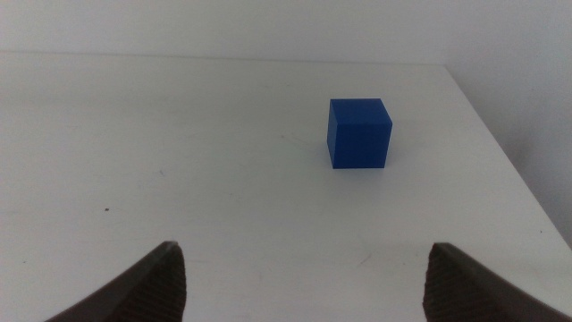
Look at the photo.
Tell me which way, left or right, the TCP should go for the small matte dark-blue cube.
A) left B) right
B

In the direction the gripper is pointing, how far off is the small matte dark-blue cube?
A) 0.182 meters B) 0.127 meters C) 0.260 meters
C

